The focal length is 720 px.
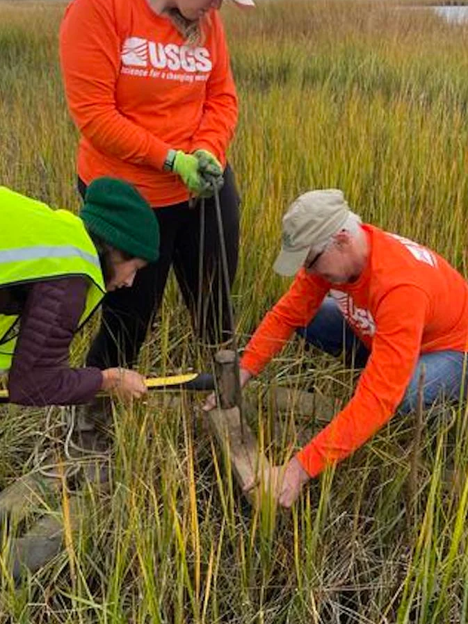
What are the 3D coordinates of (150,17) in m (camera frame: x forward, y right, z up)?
(1.85, -0.22, 0.78)

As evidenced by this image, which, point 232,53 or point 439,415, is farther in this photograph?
point 232,53

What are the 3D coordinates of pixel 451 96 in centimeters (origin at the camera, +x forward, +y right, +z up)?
(474, 146, 145)

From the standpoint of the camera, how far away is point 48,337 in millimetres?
1429

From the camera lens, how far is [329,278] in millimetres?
1775

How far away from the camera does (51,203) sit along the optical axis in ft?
11.0

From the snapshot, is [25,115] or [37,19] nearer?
[25,115]

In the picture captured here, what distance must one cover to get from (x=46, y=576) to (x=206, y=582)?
0.47m

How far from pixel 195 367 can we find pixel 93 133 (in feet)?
2.65

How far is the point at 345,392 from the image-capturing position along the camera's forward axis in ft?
6.71

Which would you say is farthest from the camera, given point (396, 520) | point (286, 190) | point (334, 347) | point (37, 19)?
point (37, 19)

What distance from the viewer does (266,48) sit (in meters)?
6.92

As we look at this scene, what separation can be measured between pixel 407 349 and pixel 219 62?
103cm

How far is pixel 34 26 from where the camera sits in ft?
28.9

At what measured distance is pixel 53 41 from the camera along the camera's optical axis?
8.17m

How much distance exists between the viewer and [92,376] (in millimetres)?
1553

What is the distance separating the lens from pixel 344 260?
1716 mm

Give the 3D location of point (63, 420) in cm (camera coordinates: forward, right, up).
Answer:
(214, -50, -32)

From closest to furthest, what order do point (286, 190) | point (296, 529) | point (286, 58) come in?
point (296, 529) < point (286, 190) < point (286, 58)

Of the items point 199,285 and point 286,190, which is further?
point 286,190

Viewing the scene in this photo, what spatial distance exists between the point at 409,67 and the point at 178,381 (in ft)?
15.8

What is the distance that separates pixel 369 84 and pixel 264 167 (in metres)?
2.78

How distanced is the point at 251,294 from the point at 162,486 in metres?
1.09
